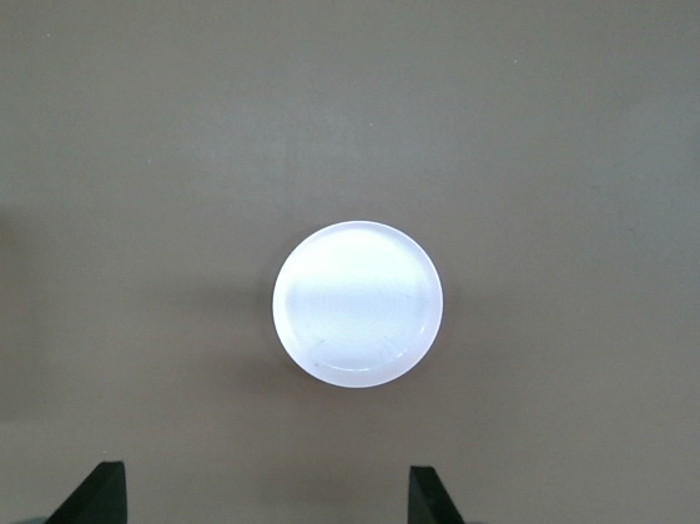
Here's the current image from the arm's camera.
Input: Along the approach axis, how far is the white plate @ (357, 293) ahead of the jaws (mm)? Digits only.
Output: 375
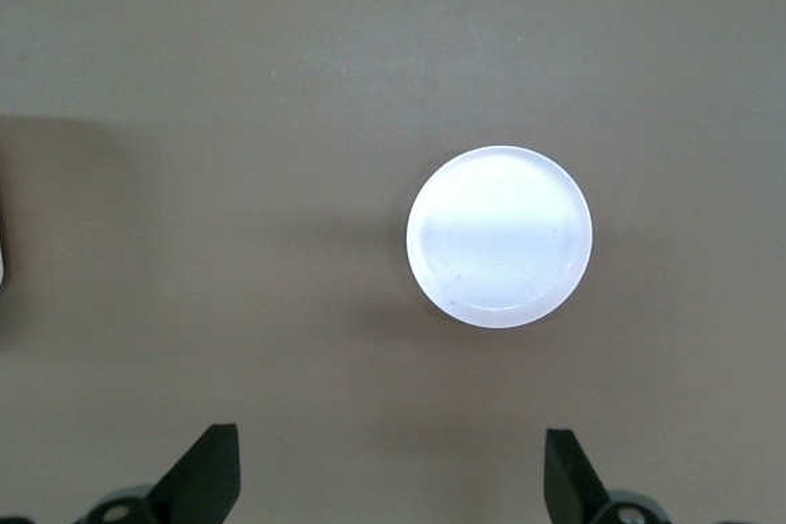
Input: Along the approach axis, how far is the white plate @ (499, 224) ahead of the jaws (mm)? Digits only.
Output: 372
